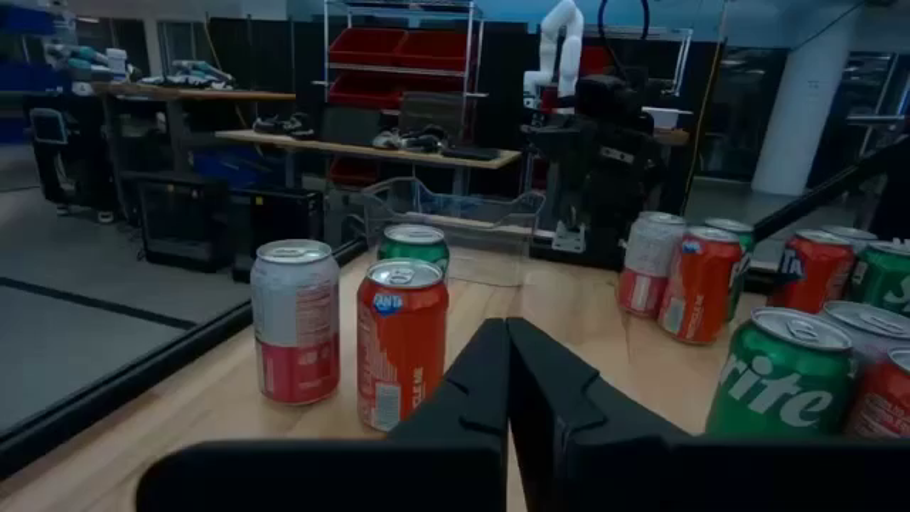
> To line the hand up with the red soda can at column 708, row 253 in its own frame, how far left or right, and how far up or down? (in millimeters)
250mm to the right, 101mm down
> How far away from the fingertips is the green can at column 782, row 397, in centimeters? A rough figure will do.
25cm
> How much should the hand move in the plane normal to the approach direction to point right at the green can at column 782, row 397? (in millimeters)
182mm to the right, 113mm down
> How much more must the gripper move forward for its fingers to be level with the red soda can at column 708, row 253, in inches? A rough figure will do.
14in
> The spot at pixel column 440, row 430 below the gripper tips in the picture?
yes
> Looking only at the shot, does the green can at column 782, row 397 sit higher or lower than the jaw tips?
lower
